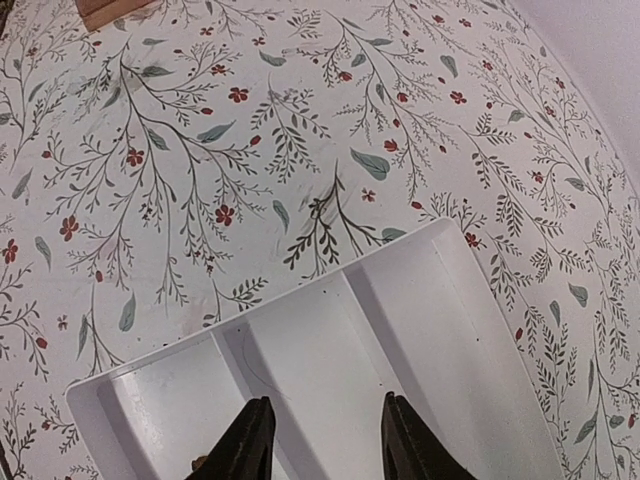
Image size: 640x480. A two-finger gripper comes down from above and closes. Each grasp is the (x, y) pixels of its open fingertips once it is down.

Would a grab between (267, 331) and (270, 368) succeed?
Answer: No

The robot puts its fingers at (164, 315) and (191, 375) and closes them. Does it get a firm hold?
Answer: Yes

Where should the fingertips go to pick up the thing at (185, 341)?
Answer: [[187, 318], [203, 357]]

